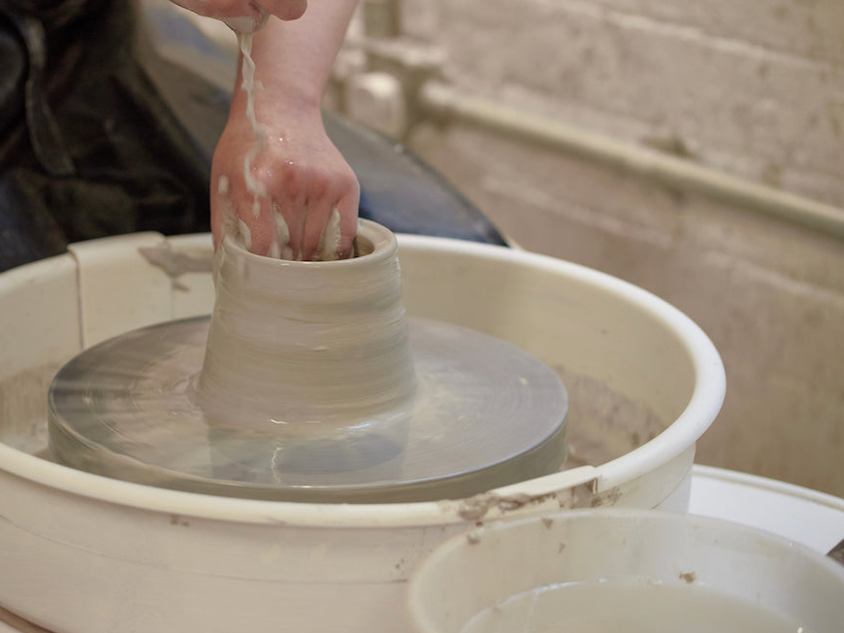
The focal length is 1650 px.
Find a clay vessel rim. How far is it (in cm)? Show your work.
Pixel: (363, 237)
Edges: (222, 250), (395, 244)
Span in the image = √((395 − 222)² + (250 − 244)²) = 173 px
Actual span ≈ 10.6 cm
Distance from the camera = focal length × actual span / span in the image = 1650 × 10.6 / 173 = 101.1 cm
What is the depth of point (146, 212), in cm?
125.8
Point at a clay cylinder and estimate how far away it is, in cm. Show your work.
Pixel: (307, 339)
Edges: (197, 382), (402, 305)
Span in the image = √((402 − 197)² + (382 − 305)²) = 219 px
Actual span ≈ 12.8 cm
Distance from the camera = focal length × actual span / span in the image = 1650 × 12.8 / 219 = 96.4 cm
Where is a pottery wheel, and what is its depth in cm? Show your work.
Pixel: (308, 463)
Edges: (48, 421), (562, 426)
Span in the image = √((562 − 48)² + (426 − 421)²) = 514 px
Actual span ≈ 29.8 cm
Distance from the camera = focal length × actual span / span in the image = 1650 × 29.8 / 514 = 95.7 cm
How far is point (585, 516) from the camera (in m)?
0.835
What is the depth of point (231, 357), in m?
0.976
